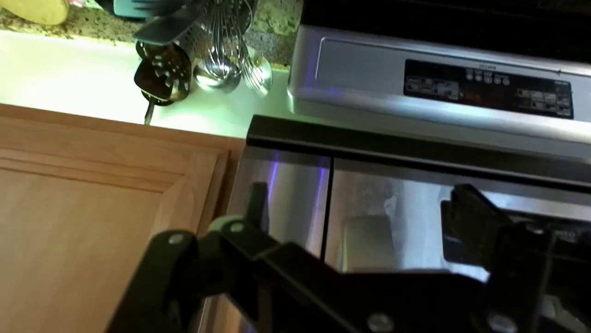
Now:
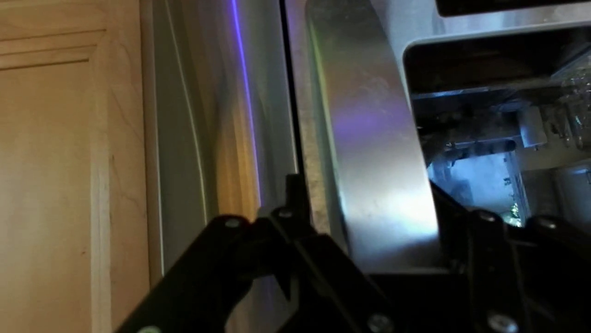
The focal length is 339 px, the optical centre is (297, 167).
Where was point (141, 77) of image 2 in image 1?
[200, 220]
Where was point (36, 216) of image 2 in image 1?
[74, 317]
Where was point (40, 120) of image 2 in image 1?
[108, 232]
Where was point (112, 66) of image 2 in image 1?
[180, 205]
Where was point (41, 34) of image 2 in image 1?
[135, 165]
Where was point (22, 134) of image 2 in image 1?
[90, 240]
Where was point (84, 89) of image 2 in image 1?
[151, 215]
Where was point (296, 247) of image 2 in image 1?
on the gripper
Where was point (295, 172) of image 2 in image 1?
moved
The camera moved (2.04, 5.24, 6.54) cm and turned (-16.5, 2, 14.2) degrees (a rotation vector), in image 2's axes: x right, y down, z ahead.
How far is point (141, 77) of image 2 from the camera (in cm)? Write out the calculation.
Match in image 1: (200, 220)
Lens distortion: small
With the camera's turn undone = (200, 220) rotated by (16.5, -2, -14.2) degrees = (192, 146)
Parallax in y = 146 − 77 = 69 px
Pixels from centre = 146 − 167 = -21 px
Depth = (focal length × move down − pixels from centre × move ahead) ÷ parallax = (339 × 5.24 − (-21) × 6.54) ÷ 69 = (1776.36 − (-137.34)) ÷ 69 = 1913.7 ÷ 69 = 27.7 cm
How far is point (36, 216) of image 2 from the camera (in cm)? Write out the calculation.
Match in image 1: (74, 317)
Lens distortion: small
With the camera's turn undone = (74, 317) rotated by (16.5, -2, -14.2) degrees = (109, 260)
Parallax in x = 109 − 36 = 73 px
Pixels from centre = 109 − 297 = -188 px
Depth = (focal length × move right − pixels from centre × move ahead) ÷ parallax = (339 × 2.04 − (-188) × 6.54) ÷ 73 = (691.56 − (-1229.52)) ÷ 73 = 1921.08 ÷ 73 = 26.3 cm
